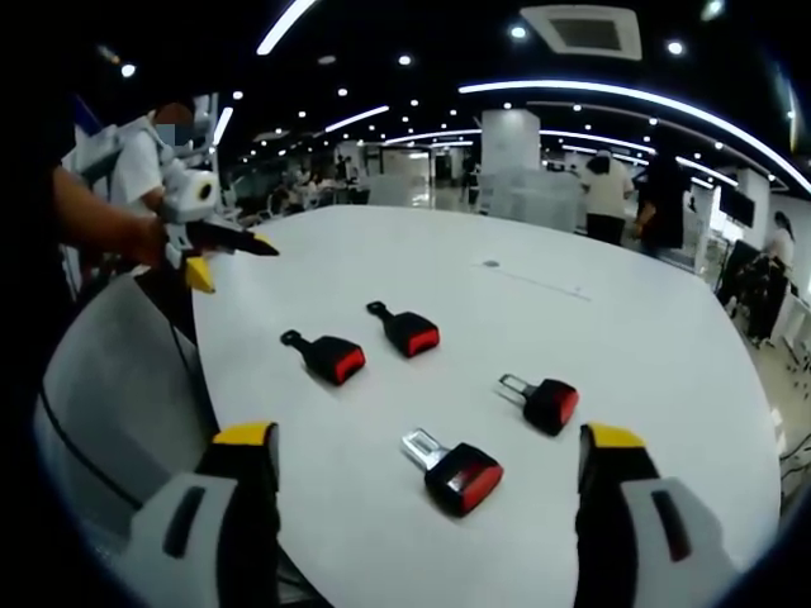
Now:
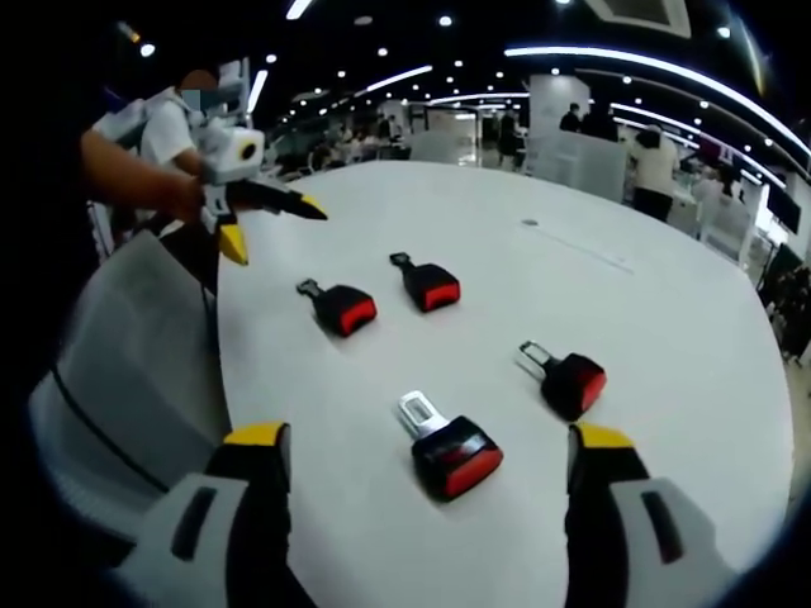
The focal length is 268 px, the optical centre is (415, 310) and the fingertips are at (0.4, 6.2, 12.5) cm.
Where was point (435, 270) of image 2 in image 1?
[413, 318]
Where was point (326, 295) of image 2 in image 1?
[313, 346]
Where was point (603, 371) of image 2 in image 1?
[575, 390]
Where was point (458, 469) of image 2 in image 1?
[469, 487]
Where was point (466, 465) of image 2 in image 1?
[475, 483]
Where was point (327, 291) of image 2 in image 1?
[314, 343]
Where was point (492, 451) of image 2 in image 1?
[495, 468]
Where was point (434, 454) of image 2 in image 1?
[445, 477]
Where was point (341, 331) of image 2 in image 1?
[335, 380]
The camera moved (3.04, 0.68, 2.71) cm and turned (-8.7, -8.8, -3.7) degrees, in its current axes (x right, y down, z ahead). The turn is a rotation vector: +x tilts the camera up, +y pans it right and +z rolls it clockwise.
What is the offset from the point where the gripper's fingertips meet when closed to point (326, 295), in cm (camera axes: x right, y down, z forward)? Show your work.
In image 1: (313, 346)
Lens distortion: small
Without the rotation = (313, 346) rotated by (8.7, 8.8, 3.7) degrees = (358, 299)
Disparity in x = 358 - 326 = 32 px
Pixels from centre = 358 - 415 = -57 px
Depth = (focal length * move right - pixels from centre * move ahead) / disparity = (268 * 3.04 - (-57) * 2.71) / 32 = (814.72 - (-154.47)) / 32 = 969.19 / 32 = 30.3 cm
Right of the camera ≈ -10.5 cm
Down from the camera ≈ -1.8 cm
Offset = (right, down, depth) - fingertips = (-10.5, -1.8, 30.3) - (0.4, 6.2, 12.5) = (-10.9, -8.0, 17.8) cm
Between the fingers? no
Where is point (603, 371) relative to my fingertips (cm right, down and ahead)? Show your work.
In image 1: (575, 390)
Lens distortion: too large to triangulate
Depth by eye ≈ 18.3 cm
Right of the camera ≈ 16.0 cm
Down from the camera ≈ 5.2 cm
Offset = (right, down, depth) - fingertips = (16.0, 5.2, 18.3) - (0.4, 6.2, 12.5) = (15.6, -1.0, 5.8) cm
Between the fingers? no
